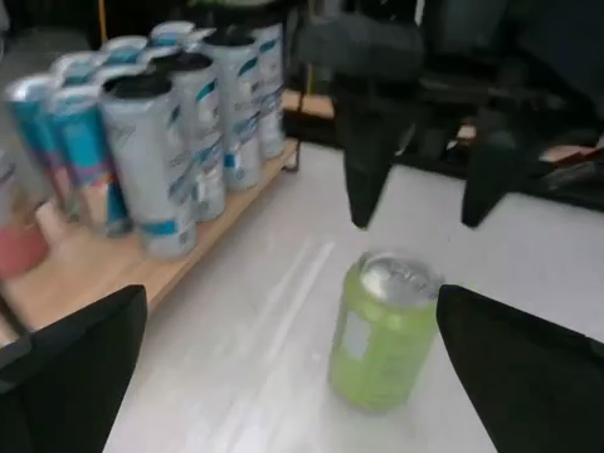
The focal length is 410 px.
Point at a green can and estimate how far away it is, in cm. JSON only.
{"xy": [388, 310], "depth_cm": 23.9}
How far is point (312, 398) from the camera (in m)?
0.32
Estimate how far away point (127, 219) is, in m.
0.40
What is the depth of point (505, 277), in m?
0.41
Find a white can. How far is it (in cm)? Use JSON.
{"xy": [228, 48], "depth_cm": 35.9}
